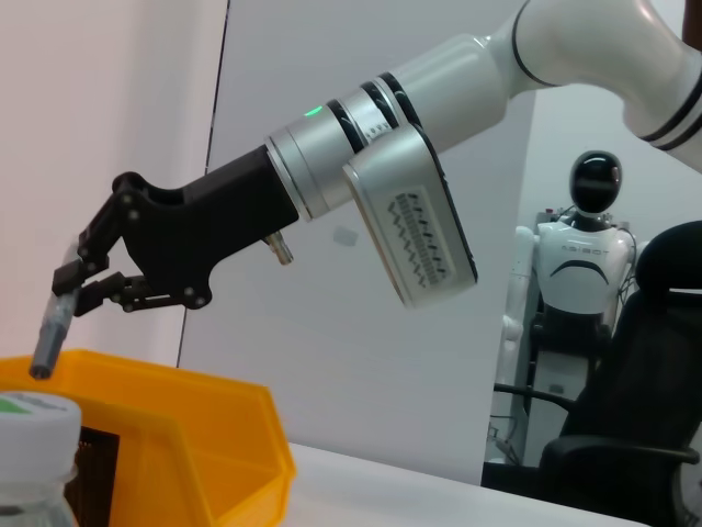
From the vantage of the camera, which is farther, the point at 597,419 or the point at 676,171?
the point at 676,171

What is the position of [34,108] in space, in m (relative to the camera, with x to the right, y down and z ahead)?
(-0.271, -0.139, 0.593)

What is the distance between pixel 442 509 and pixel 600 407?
1232mm

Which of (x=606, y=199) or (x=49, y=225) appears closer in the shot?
(x=49, y=225)

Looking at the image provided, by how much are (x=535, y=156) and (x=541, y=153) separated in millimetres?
22

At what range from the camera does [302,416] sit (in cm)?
82.9

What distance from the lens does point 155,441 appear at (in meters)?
0.413

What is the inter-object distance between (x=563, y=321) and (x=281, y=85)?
5.447 ft

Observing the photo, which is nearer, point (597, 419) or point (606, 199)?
point (597, 419)

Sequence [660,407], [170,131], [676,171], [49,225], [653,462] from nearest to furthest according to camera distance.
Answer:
[49,225], [170,131], [653,462], [660,407], [676,171]

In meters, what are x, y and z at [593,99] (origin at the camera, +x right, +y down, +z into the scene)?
(0.912, -0.610, 2.458)

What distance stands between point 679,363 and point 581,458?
0.561 metres

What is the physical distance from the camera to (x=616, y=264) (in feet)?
7.020

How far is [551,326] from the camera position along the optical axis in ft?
7.396

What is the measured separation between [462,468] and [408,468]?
0.063m

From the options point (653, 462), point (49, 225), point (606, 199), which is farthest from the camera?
point (606, 199)

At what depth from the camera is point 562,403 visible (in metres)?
1.868

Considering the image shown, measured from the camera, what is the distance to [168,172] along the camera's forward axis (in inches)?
31.21

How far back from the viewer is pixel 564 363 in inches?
90.87

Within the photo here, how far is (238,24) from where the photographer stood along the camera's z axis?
2.808 feet

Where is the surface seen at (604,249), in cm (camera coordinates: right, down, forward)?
(82.6, -5.3, 213.0)

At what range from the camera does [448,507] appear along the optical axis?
0.671 m

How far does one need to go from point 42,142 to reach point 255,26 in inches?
13.72
